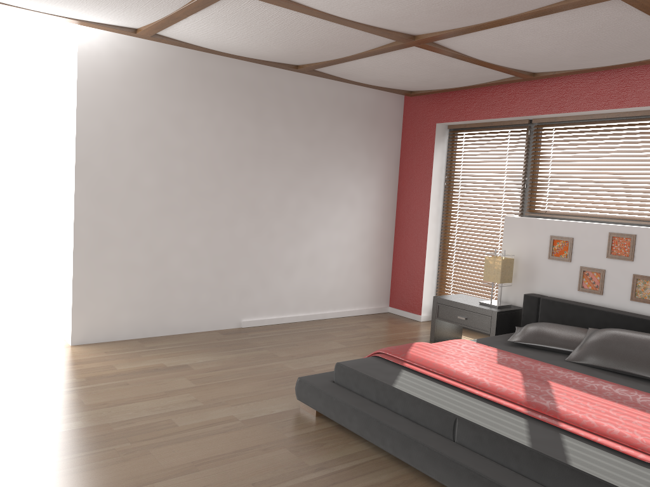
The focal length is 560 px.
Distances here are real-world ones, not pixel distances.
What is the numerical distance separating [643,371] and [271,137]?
3535 millimetres

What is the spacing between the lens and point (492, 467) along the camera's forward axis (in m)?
2.39

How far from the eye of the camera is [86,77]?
425 centimetres

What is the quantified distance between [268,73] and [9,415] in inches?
138

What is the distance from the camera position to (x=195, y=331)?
5011 millimetres

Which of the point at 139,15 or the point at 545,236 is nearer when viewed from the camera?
the point at 139,15

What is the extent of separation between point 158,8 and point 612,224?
3.75 meters

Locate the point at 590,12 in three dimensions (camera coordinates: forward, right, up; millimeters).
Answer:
(3053, 1441, 1255)

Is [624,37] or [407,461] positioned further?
[624,37]

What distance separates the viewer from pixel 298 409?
3.38m

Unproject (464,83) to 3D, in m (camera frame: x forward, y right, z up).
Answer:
(4.99, 1.24, 1.42)

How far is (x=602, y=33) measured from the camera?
3.31 metres

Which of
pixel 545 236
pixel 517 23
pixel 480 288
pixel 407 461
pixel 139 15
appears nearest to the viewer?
pixel 407 461

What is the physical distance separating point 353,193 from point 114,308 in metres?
2.66

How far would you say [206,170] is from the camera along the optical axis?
491cm

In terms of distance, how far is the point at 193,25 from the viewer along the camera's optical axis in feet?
12.2

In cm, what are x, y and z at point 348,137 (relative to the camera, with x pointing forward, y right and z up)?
(582, 25, 109)

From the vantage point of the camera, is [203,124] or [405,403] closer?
[405,403]

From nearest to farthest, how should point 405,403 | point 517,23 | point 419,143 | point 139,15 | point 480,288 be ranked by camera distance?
point 405,403 < point 517,23 < point 139,15 < point 480,288 < point 419,143

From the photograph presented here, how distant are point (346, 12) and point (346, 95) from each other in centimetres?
250

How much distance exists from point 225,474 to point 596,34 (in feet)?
10.4

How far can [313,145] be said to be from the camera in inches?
219

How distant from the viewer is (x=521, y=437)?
2.43 meters
